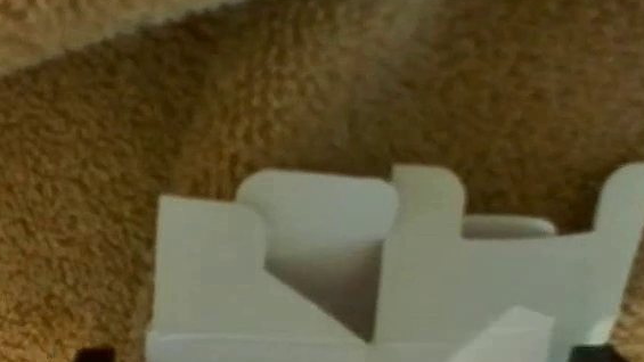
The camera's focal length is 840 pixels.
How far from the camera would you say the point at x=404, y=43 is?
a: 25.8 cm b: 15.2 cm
b
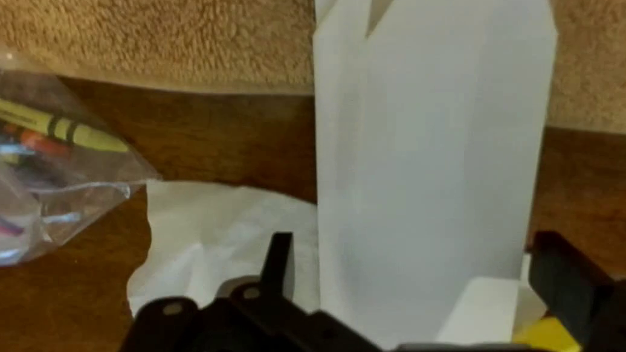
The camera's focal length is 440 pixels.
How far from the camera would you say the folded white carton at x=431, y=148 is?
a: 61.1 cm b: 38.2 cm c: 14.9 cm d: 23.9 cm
c
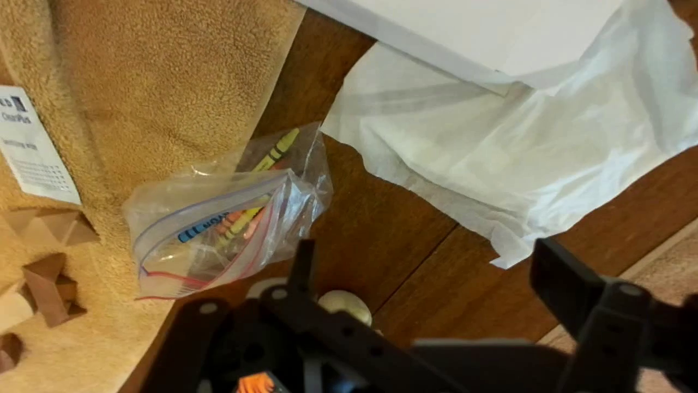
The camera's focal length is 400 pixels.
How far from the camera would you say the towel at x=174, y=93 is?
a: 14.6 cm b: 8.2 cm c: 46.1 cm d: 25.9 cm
d
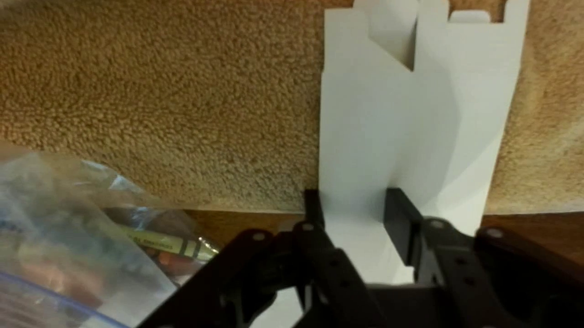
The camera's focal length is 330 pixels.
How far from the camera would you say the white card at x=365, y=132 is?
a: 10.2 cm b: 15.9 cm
b
